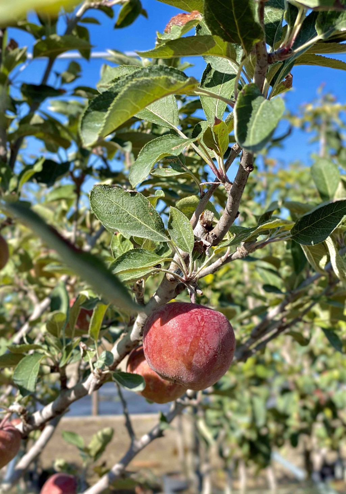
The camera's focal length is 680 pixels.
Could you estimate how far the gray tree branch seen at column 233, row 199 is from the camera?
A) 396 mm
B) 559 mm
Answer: B
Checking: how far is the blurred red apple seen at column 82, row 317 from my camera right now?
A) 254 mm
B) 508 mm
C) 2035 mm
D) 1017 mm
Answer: D
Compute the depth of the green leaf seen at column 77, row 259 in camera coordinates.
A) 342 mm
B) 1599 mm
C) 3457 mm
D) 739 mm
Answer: A
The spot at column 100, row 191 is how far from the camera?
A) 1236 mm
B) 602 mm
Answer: B
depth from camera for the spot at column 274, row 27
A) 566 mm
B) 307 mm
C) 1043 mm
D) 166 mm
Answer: A
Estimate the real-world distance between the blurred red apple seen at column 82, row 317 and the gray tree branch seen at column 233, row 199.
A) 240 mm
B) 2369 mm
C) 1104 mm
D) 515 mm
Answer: D
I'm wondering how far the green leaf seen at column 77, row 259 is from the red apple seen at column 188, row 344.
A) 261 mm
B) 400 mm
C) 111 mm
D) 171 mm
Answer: A
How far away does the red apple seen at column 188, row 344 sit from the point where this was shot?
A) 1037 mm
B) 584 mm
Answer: B
